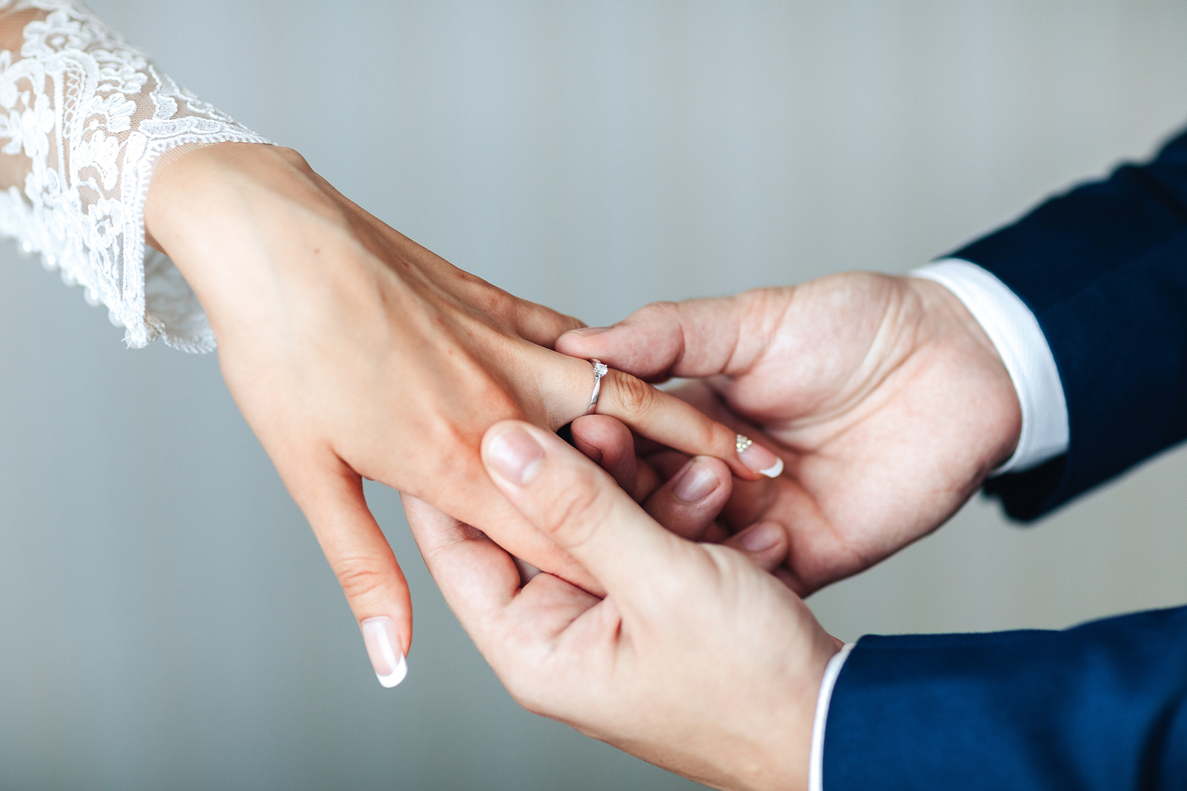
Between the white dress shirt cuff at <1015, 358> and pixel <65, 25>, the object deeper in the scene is the white dress shirt cuff at <1015, 358>.
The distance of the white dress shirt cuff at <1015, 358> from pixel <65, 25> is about 27.6 cm.
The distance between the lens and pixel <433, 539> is 24.8 cm.
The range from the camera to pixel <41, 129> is 24.0 cm.
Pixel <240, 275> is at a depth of 22.0 cm.
